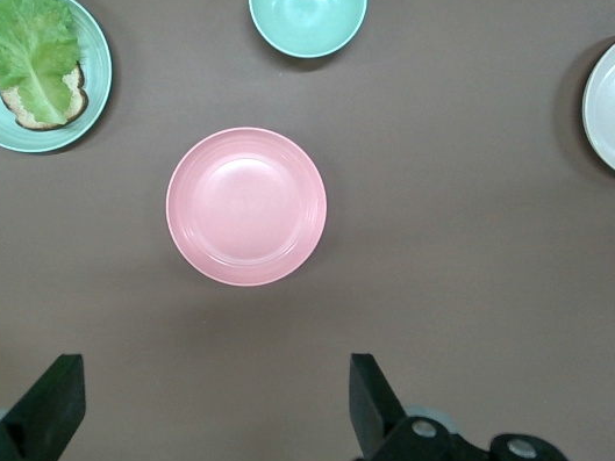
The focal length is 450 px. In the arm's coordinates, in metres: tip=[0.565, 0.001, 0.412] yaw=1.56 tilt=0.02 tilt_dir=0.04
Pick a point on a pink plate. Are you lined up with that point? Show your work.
Pink plate: at (247, 194)
Going straight down, the gripper lands at: (238, 207)
Offset right in the image ≈ 0.011 m
Offset up in the image ≈ 0.016 m
Image right, in the arm's axes = (cos(yaw), sin(yaw)) = (cos(1.56), sin(1.56)) = (0.011, 1.000)
Image up, in the arm's axes = (-sin(yaw), cos(yaw)) = (-1.000, 0.011)
Move = offset right · image right + offset up · image up = 0.011 · (0.011, 1.000) + 0.016 · (-1.000, 0.011) = (-0.016, 0.011) m
Target = tip + move = (0.565, 0.001) + (-0.016, 0.011) = (0.549, 0.012) m
Distance to move = √((-0.016)² + 0.011²) = 0.019 m
Lined up (within 0.02 m)? 0.019 < 0.02, so yes
